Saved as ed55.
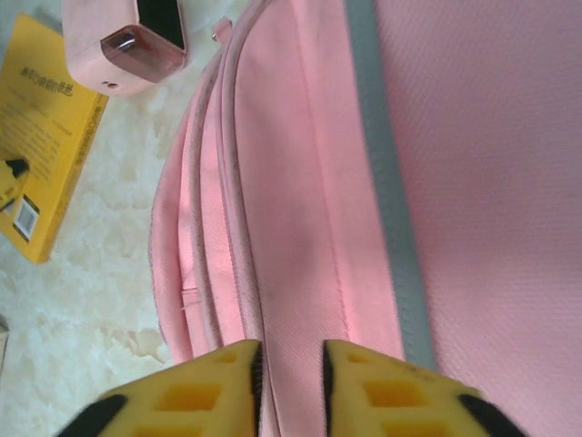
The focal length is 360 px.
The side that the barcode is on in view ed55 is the left.
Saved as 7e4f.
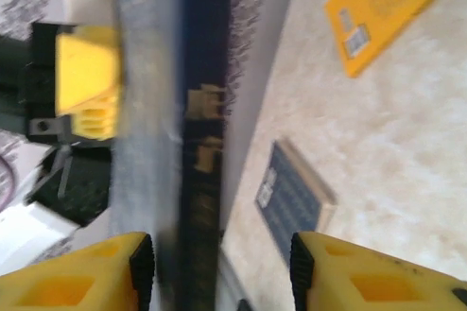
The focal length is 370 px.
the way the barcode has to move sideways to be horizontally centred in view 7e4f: left.
